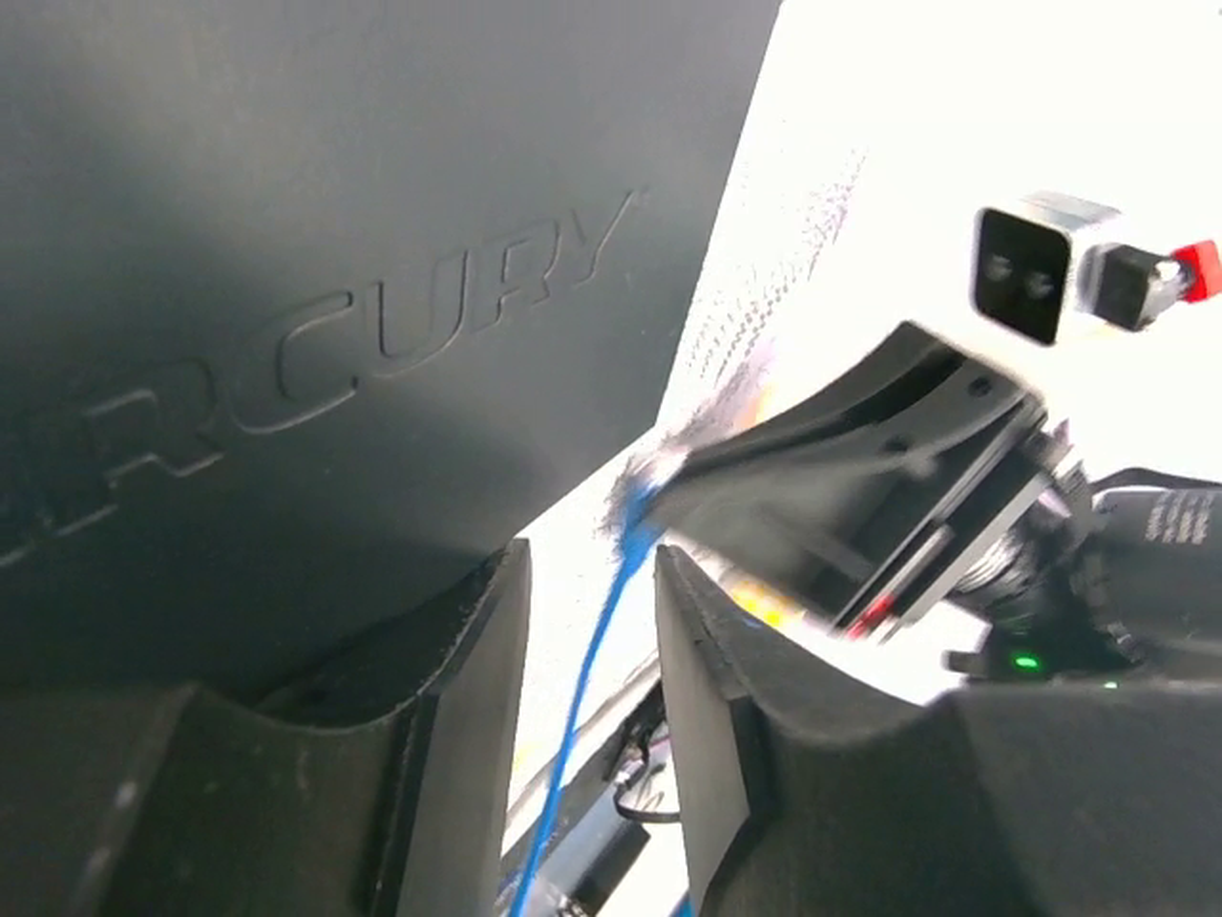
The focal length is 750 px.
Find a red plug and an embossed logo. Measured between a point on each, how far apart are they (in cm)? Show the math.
Red plug: pixel (1198, 256), depth ≈ 23.1 cm
Embossed logo: pixel (302, 363), depth ≈ 6.6 cm
Offset in the image plane ≈ 22.1 cm
Depth offset = 23.1 − 6.6 = 16.5 cm
Distance = √(offset in the image plane² + depth offset²) = √(22.1² + 16.5²) = 27.6 cm
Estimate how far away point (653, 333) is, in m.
0.14
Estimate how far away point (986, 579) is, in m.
0.27
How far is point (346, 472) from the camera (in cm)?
8.0
